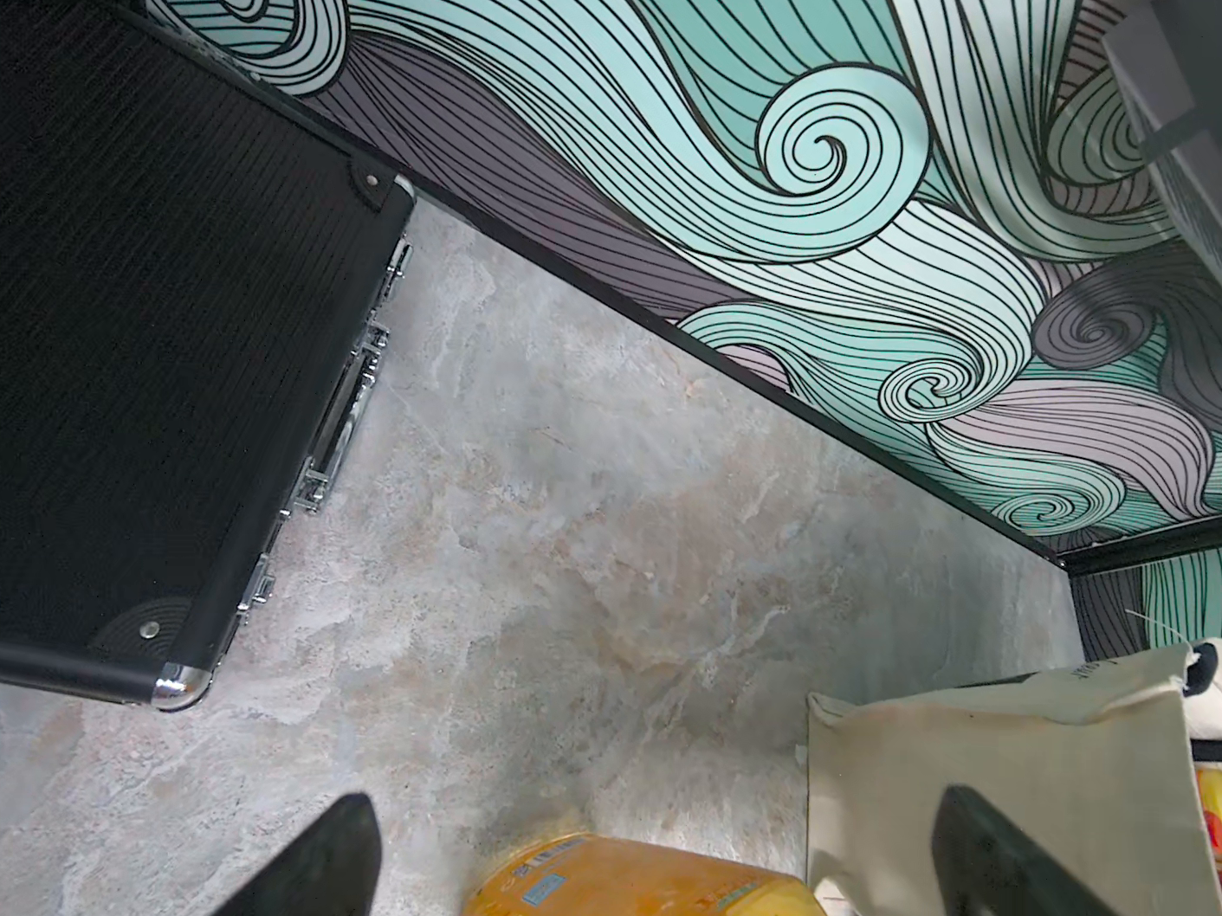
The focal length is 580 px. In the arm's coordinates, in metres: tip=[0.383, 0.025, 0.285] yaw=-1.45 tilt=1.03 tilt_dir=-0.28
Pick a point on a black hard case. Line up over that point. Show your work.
Black hard case: pixel (61, 309)
Spot straight below the gripper: (372, 783)
Offset right in the picture ≈ -0.166 m
Offset up in the picture ≈ 0.172 m
Picture right, in the arm's axes = (cos(yaw), sin(yaw)) = (cos(-1.45), sin(-1.45)) = (0.121, -0.993)
Picture up, in the arm's axes = (-sin(yaw), cos(yaw)) = (0.993, 0.121)
Move = offset right * picture right + offset up * picture up = -0.166 * (0.121, -0.993) + 0.172 * (0.993, 0.121) = (0.151, 0.186) m
New position = tip + move = (0.383, 0.025) + (0.151, 0.186) = (0.534, 0.211) m
Length of the move = sqrt(0.151^2 + 0.186^2) = 0.240 m
Already lined up (within 0.02 m)? 0.240 >= 0.02, so no
